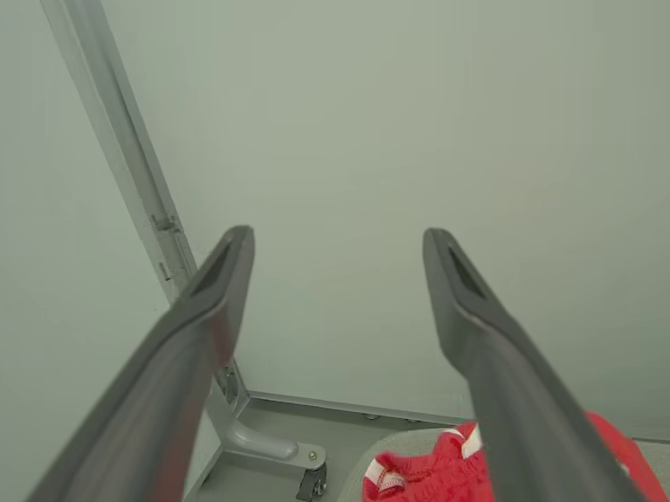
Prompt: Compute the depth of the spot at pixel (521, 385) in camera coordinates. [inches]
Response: 2.8in

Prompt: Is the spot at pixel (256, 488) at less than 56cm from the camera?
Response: Nope

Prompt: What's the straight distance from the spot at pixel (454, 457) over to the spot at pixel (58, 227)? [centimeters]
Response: 54.1cm

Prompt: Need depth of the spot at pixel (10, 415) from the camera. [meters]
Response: 0.497m

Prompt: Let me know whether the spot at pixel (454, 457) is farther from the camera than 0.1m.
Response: Yep

